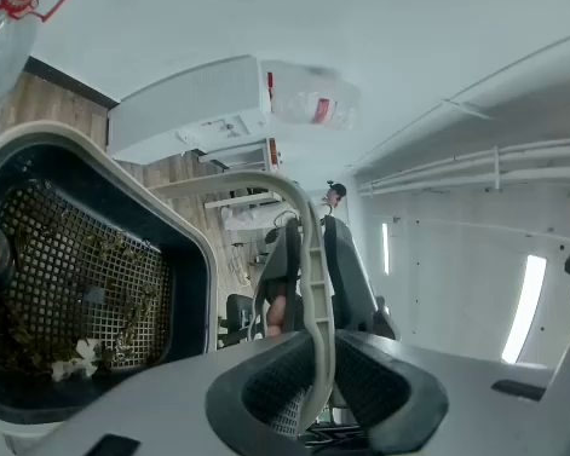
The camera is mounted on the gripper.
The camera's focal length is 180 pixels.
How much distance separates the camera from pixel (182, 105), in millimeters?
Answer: 690 millimeters.
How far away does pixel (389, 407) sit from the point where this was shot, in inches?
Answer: 2 inches.
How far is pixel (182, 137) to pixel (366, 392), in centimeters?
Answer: 103 centimeters.
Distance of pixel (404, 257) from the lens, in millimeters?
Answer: 3288 millimeters.
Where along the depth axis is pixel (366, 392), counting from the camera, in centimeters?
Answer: 6 centimeters.
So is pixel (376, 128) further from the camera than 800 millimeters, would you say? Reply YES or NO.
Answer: YES.
